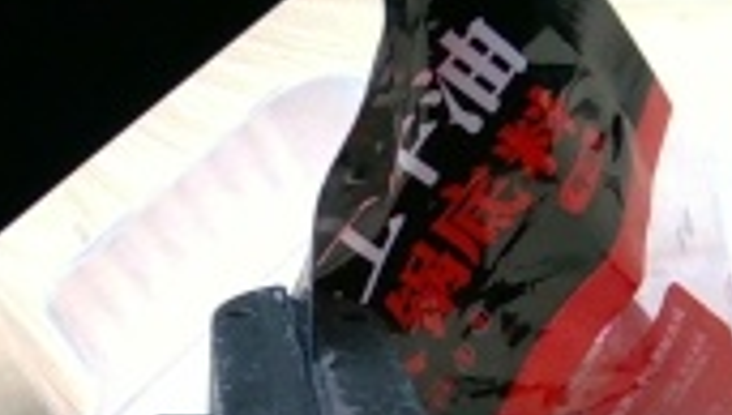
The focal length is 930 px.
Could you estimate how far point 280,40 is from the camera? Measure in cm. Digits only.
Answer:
58.0
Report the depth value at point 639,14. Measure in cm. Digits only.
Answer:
43.0
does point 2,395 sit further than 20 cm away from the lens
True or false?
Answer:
True
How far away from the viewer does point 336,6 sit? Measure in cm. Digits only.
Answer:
57.8
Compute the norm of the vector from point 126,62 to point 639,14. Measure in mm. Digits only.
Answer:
875
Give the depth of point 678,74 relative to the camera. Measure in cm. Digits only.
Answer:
38.7
